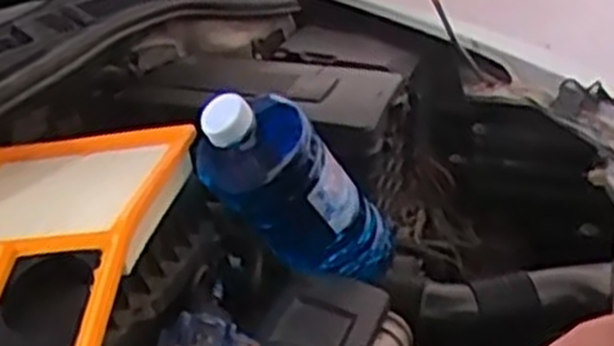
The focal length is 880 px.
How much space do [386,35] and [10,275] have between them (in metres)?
0.874

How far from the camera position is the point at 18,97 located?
81.5 centimetres

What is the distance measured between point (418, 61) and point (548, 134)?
0.213 m

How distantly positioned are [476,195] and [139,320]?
73.3 cm

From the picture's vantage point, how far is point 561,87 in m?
1.156

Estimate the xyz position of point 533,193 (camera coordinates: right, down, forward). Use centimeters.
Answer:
(32.8, 2.9, 127.4)

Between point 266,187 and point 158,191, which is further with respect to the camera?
point 266,187

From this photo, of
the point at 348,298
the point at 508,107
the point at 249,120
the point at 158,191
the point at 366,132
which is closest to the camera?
the point at 158,191

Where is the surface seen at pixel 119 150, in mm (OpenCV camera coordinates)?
(-162, -19, 753)

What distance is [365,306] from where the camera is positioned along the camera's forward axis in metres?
0.776

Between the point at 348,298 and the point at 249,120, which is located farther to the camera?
the point at 348,298

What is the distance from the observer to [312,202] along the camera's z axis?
739 millimetres

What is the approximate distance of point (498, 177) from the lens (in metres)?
1.258

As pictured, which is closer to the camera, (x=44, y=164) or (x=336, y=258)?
(x=44, y=164)

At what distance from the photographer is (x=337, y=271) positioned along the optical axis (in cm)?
82.4

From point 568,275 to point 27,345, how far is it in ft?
1.958

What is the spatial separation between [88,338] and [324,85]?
652 mm

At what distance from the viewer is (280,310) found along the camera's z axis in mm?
743

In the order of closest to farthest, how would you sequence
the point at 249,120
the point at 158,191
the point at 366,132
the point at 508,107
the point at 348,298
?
the point at 158,191 → the point at 249,120 → the point at 348,298 → the point at 366,132 → the point at 508,107

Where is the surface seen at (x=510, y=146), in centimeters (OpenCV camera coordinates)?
(28.8, -3.7, 124.9)

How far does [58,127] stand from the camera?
1.089 meters

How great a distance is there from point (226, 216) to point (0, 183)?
0.200 metres

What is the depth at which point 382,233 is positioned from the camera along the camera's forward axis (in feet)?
2.735
